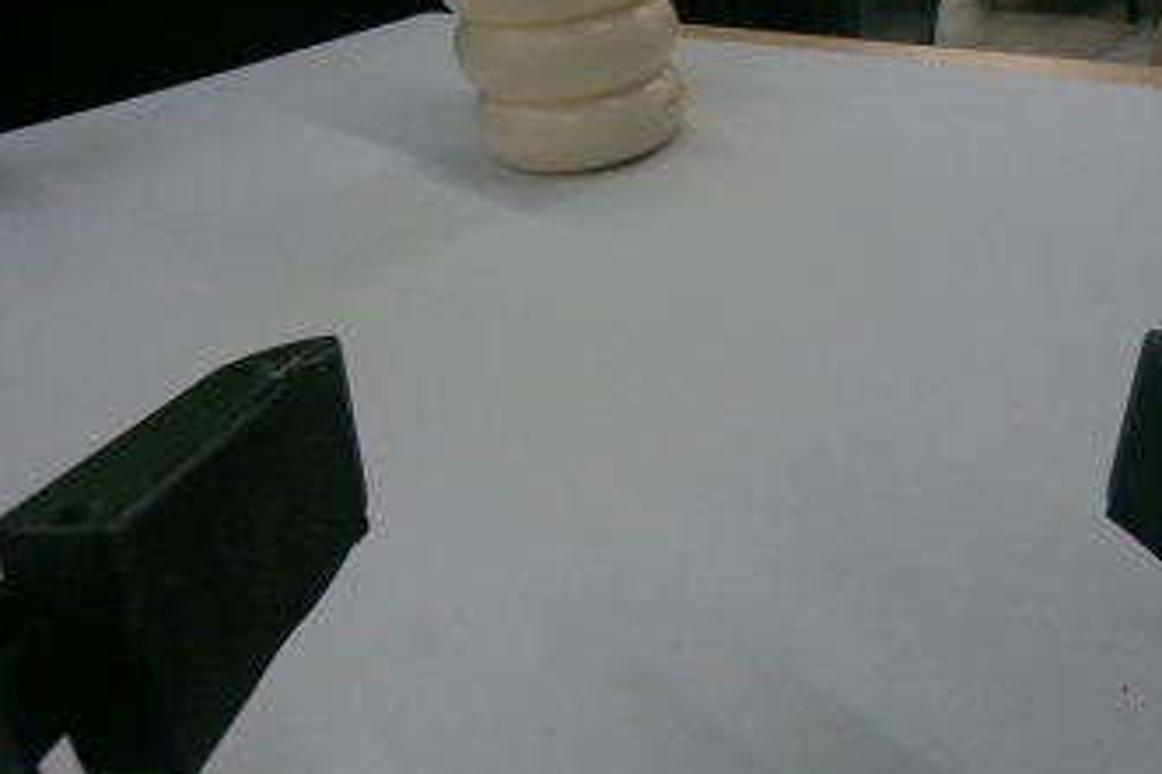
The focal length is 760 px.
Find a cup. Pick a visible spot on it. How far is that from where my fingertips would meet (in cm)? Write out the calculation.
Where the fingertips would meet: pixel (741, 418), depth ~ 11.2 cm
Cup: pixel (565, 64), depth ~ 31.8 cm
Ahead = object depth - fingertip depth = 31.8 - 11.2 = 20.6 cm
Right of the fingertips ~ -5.7 cm
Down from the fingertips ~ -13.6 cm
Total distance = sqrt(ahead**2 + right**2 + down**2) = sqrt(20.6**2 + (-5.7)**2 + (-13.6)**2) = 25.3 cm
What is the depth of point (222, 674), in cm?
6.6
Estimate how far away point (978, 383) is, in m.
0.203
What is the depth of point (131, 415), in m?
0.233
